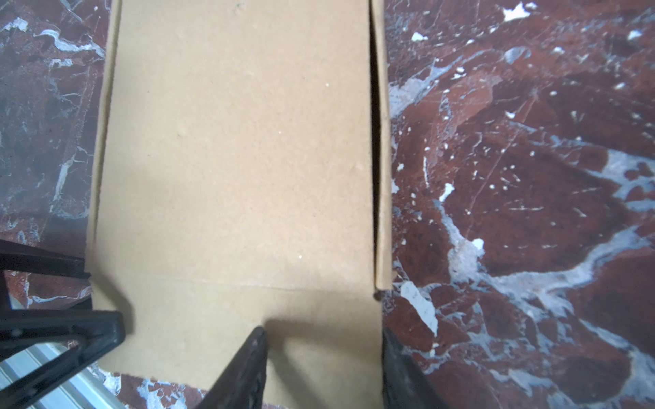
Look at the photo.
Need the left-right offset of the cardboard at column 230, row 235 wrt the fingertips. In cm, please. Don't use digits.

left four centimetres

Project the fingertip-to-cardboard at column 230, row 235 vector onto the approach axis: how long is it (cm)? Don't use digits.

two centimetres

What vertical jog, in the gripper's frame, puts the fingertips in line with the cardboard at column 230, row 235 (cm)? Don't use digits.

up three centimetres

